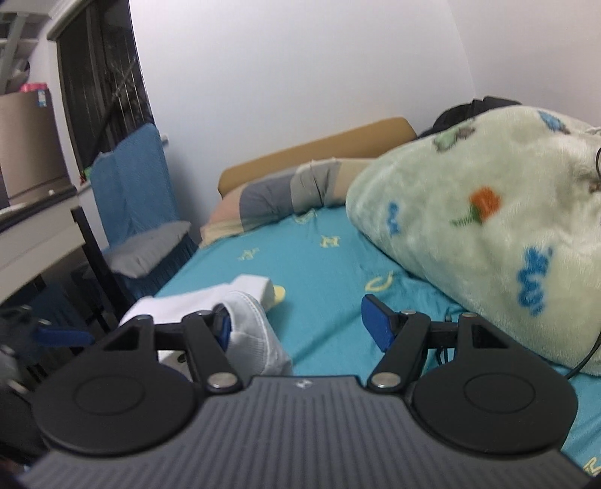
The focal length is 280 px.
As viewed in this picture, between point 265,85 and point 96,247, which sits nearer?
point 96,247

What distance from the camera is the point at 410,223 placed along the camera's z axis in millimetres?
361

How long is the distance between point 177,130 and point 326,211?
95.5 centimetres

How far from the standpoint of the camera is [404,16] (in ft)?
2.925

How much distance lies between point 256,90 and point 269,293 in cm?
102.2

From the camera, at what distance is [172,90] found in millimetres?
1164

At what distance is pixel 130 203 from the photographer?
1.223 meters

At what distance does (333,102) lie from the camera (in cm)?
109.6

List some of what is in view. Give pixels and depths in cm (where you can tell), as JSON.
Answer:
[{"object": "blue-covered chair", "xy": [131, 196], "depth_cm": 120.5}, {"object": "tan headboard", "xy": [315, 154]}, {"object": "garment", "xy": [255, 327]}, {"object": "desk", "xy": [33, 240]}, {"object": "striped pillow", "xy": [285, 199], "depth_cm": 81.1}, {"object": "green fleece blanket", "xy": [488, 240], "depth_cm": 24.2}]

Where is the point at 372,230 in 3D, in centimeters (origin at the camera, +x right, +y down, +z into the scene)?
(11.3, 0.1, 46.7)

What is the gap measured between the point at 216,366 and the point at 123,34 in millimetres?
2052

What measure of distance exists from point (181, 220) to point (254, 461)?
1.259 meters

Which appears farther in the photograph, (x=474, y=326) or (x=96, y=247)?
(x=96, y=247)

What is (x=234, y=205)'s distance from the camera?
2.767ft

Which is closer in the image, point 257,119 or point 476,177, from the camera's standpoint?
point 476,177

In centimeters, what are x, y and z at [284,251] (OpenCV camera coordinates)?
(-4.5, 4.6, 61.6)

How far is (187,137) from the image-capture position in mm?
1248

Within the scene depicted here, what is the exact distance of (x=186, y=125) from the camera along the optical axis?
122.7 cm
